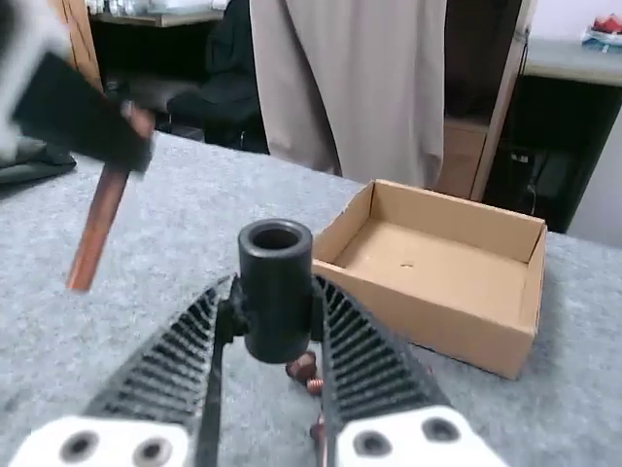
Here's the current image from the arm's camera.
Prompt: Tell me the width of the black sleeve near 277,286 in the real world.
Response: 2.3 cm, roughly.

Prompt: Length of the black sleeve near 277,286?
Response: That's around 4.2 cm.

